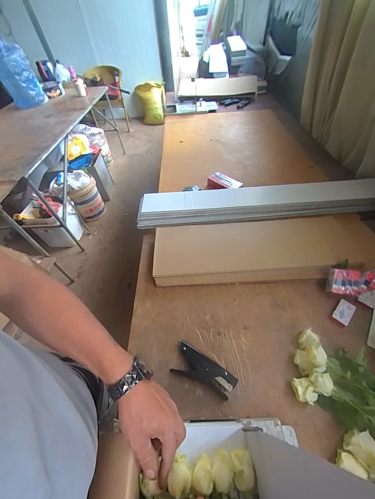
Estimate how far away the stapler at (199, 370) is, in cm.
47.8
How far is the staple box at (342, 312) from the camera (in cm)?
54.9
